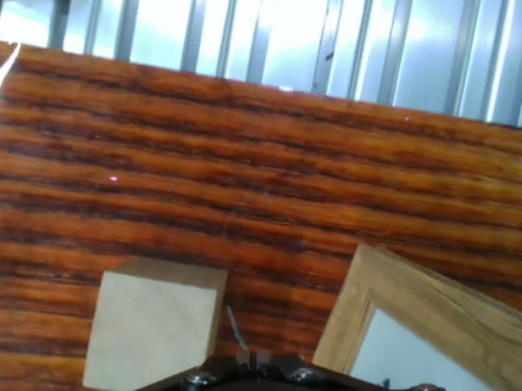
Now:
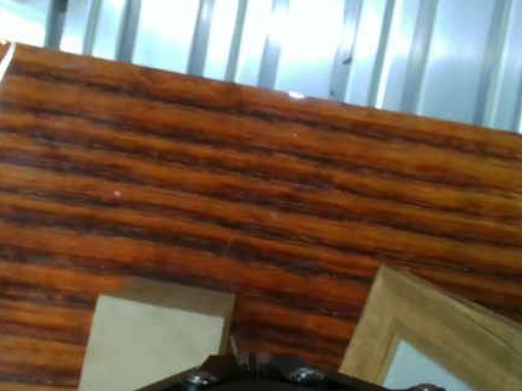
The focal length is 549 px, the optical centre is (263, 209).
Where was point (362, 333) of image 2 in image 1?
[342, 303]
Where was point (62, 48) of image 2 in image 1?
[65, 47]
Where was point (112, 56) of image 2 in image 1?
[112, 54]
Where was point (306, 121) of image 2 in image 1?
[291, 112]
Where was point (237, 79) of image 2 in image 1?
[227, 74]
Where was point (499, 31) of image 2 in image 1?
[468, 26]
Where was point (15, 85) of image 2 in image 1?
[22, 83]
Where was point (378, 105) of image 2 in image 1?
[357, 95]
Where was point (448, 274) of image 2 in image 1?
[421, 250]
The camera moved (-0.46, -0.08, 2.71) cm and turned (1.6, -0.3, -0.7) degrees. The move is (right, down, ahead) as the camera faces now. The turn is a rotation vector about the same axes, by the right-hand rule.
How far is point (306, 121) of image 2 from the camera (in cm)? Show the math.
Match in image 1: (291, 112)
Lens distortion: small
Without the rotation = (291, 112) rotated by (-1.6, 0.3, 0.7) degrees = (295, 128)
Disparity in x = 295 − 306 = -11 px
Pixels from centre = 295 − 263 = 32 px
Depth = (focal length × move right − pixels from centre × move ahead) / disparity = (549 × (-0.46) − 32 × 2.71) / (-11) = (-252.54 − 86.72) / (-11) = -339.26 / (-11) = 30.8 cm
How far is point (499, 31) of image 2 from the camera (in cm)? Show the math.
Match in image 1: (468, 26)
Lens distortion: small
Without the rotation = (468, 26) rotated by (-1.6, 0.3, 0.7) degrees = (472, 45)
Disparity in x = 472 − 499 = -27 px
Pixels from centre = 472 − 263 = 209 px
Depth = (focal length × move right − pixels from centre × move ahead) / disparity = (549 × (-0.46) − 209 × 2.71) / (-27) = (-252.54 − 566.39) / (-27) = -818.93 / (-27) = 30.3 cm
